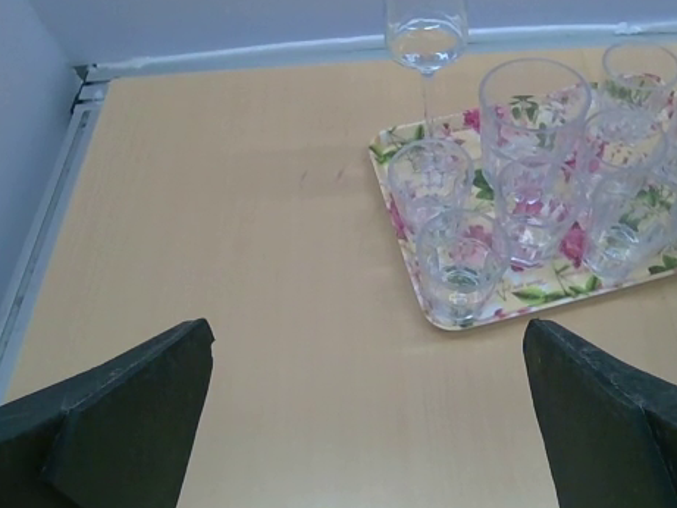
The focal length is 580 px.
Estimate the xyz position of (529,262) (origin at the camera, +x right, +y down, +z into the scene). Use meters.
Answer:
(0.151, 0.006, 0.443)

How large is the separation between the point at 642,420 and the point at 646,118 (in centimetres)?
52.3

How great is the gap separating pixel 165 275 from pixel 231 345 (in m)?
0.093

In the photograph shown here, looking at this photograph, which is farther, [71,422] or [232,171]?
[232,171]

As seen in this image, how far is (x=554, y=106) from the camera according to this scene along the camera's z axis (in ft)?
1.753

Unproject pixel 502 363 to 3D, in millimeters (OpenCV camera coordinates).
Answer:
(120, 80, 408)

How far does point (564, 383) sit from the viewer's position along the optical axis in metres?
0.115

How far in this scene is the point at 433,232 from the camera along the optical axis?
0.470m

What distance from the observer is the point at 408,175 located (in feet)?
1.676

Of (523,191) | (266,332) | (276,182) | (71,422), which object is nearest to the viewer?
(71,422)

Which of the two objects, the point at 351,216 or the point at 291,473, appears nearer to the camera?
the point at 291,473

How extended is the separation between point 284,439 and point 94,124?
1.354 ft

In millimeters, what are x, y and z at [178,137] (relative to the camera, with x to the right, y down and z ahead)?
(-156, -115, 583)

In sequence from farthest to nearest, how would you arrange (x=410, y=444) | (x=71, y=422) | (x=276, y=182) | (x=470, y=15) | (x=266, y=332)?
(x=470, y=15) → (x=276, y=182) → (x=266, y=332) → (x=410, y=444) → (x=71, y=422)

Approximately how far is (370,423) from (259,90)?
0.372 m

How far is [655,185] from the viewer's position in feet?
1.550

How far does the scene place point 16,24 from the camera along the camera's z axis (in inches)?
23.63

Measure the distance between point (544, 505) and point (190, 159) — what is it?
1.398 ft

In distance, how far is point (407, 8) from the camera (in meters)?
0.376

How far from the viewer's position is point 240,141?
1.864 ft

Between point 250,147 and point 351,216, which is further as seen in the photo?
point 250,147

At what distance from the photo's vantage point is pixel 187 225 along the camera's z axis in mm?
519

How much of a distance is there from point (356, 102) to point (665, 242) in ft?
1.040
